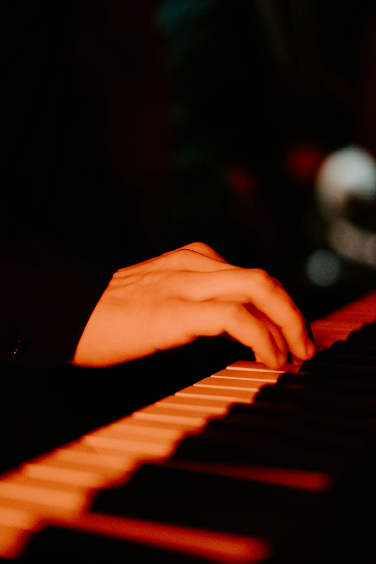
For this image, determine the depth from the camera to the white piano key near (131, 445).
~16 in.
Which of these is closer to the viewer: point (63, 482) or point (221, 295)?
Point (63, 482).
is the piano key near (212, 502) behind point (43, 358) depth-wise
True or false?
False.
